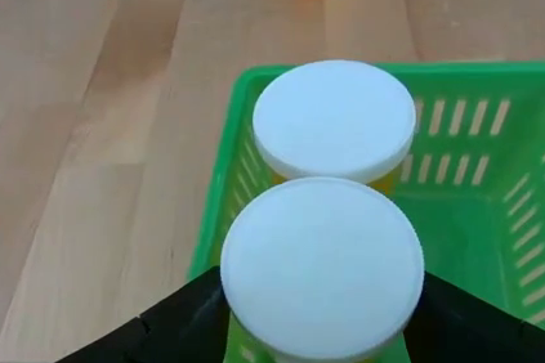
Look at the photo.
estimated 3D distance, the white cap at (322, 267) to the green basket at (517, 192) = 10.8 cm.
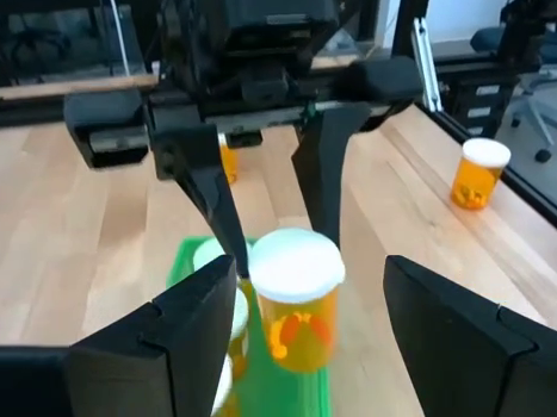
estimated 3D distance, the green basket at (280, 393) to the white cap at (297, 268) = 13.6 cm.
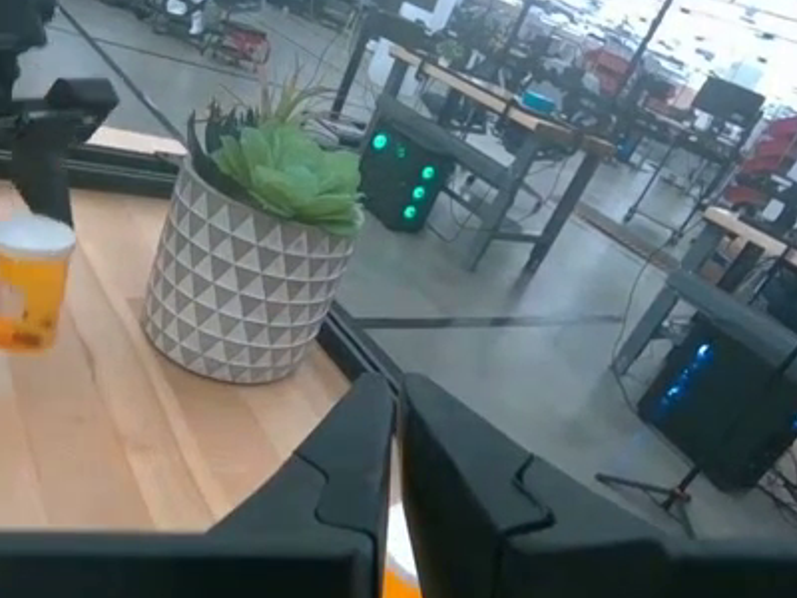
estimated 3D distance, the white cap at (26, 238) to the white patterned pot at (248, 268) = 12.9 cm.
